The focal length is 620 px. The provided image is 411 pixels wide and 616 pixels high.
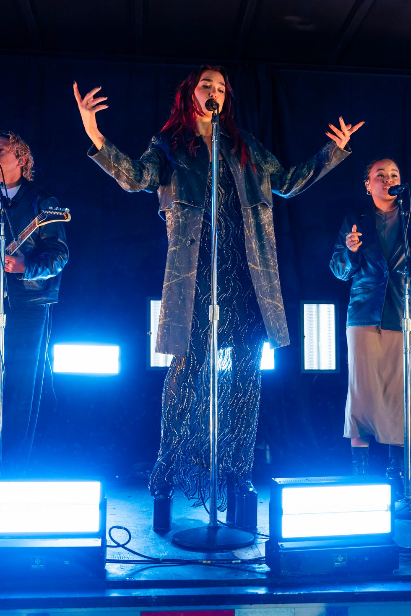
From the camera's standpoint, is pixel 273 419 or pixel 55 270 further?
pixel 273 419

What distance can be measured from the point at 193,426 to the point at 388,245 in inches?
67.4

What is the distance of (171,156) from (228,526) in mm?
1493

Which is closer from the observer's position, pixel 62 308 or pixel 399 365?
pixel 399 365

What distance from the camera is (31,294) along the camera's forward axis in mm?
3055

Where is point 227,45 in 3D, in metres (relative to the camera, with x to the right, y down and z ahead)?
(0.14, -1.72, 4.05)

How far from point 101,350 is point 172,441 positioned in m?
1.61

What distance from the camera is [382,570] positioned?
2.01 meters

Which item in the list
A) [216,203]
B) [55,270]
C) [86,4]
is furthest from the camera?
[86,4]

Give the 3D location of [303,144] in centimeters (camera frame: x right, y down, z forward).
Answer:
(67, -113, 426)

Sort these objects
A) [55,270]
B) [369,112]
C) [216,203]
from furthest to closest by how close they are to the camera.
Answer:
[369,112] > [55,270] > [216,203]

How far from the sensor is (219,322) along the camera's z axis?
2434 mm

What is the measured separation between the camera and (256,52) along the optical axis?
412 centimetres

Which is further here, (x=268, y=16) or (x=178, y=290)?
(x=268, y=16)

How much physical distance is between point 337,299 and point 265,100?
1438mm

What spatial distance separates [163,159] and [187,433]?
1.09 meters

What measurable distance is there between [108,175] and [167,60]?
871mm

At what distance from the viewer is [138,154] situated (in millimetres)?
4090

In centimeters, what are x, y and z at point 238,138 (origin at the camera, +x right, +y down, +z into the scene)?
(13, -69, 249)

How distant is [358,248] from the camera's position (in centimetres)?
346

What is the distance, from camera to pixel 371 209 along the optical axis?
3.52 metres

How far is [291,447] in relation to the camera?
4.07 metres

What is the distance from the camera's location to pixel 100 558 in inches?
75.3
